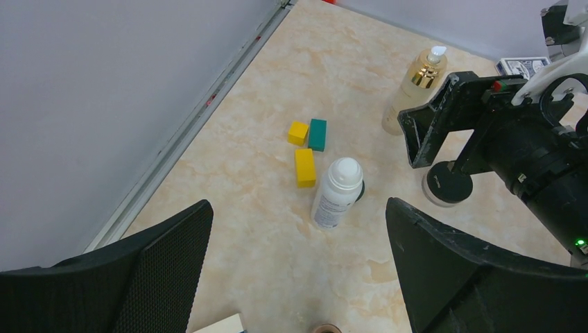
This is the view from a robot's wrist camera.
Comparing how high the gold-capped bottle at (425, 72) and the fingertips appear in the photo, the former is higher.
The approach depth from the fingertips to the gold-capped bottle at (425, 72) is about 24 cm.
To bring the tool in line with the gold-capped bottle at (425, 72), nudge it right.
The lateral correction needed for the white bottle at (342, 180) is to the right.
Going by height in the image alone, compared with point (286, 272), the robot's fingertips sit higher.
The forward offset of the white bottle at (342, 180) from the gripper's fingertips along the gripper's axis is 9 cm.
